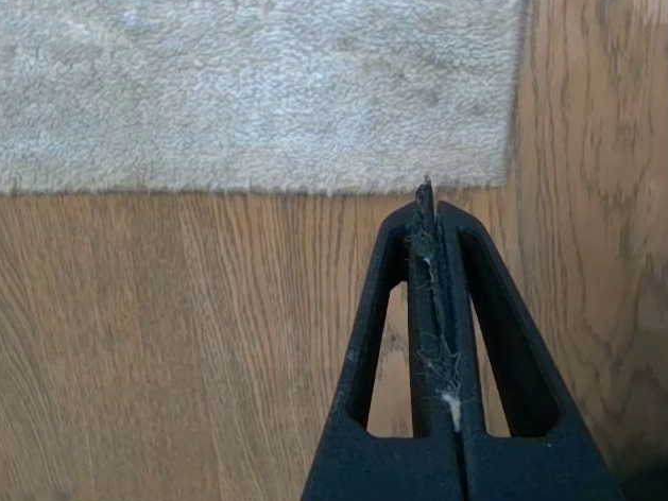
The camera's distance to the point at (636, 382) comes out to 54 cm.
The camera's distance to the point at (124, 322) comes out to 55 cm.
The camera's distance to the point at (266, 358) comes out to 55 cm.
